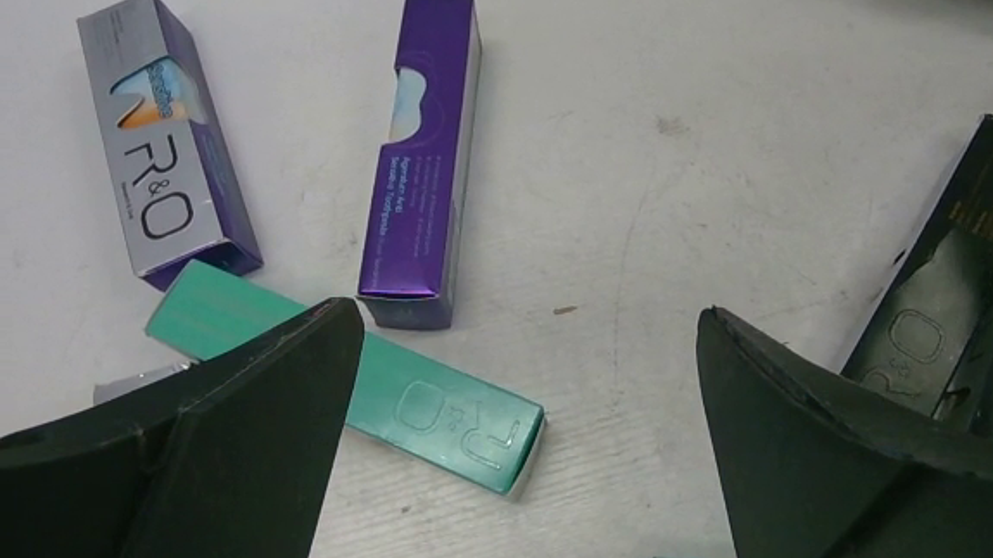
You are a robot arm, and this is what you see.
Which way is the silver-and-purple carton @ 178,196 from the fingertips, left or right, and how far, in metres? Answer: Left by 0.188 metres.
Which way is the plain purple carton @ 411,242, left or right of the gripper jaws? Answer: Left.
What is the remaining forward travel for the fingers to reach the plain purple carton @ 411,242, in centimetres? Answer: Around 12.2 centimetres.
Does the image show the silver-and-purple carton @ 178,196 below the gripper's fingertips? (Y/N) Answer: N.
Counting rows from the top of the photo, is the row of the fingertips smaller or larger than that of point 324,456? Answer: Smaller.
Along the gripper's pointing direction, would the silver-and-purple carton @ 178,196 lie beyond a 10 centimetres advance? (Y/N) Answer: Y.
